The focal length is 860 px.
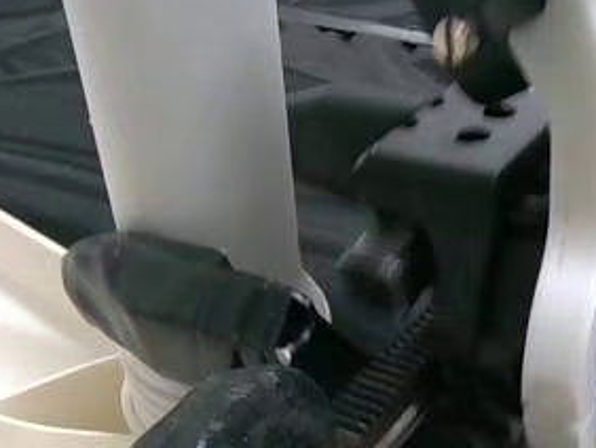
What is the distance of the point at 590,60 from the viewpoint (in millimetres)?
109

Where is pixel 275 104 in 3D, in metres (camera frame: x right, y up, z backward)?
(-0.003, 0.024, -0.178)

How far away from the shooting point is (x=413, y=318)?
0.149 meters

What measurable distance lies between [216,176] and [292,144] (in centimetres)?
2.1

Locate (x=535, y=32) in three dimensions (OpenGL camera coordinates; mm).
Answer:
(32, 25, -112)

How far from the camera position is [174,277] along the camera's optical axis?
6.54 inches

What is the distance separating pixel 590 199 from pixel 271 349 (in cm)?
6.3

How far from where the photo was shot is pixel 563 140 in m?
0.117

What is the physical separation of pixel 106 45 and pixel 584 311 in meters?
0.104

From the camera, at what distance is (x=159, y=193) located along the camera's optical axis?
181 millimetres

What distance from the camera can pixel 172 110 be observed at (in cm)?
17.2

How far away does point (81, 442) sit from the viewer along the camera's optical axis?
0.650 ft

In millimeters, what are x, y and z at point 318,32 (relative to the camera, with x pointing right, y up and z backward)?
(12, 87, -404)

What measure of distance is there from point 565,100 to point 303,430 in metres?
0.058

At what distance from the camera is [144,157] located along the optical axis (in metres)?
0.178

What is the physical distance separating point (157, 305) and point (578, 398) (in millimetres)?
82

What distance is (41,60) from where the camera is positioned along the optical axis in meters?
0.386
